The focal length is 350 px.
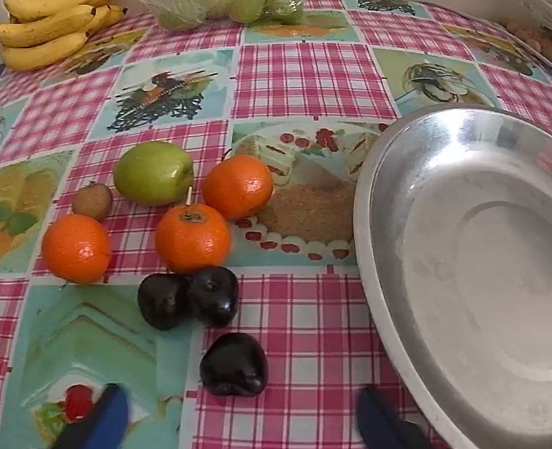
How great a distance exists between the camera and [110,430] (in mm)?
73

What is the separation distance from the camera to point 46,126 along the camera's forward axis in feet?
0.910

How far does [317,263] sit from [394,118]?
13.8 centimetres

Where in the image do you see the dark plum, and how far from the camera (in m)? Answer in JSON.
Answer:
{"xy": [233, 365], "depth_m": 0.127}

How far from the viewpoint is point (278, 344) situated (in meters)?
0.152

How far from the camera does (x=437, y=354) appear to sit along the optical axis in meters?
0.143

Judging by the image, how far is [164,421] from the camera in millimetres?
131

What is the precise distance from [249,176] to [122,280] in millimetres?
89

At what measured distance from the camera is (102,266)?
164mm

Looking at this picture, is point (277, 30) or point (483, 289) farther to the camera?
point (277, 30)

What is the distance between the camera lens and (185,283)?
0.506 feet

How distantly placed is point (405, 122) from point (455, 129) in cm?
4.5

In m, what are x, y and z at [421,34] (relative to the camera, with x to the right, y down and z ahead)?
(0.169, -0.226, 0.334)

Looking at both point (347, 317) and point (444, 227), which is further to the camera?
point (444, 227)

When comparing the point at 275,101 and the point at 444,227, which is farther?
the point at 275,101

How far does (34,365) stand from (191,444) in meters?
0.103

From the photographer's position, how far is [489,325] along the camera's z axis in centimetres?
15.1

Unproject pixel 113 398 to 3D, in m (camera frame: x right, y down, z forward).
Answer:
(-0.045, 0.047, 0.080)
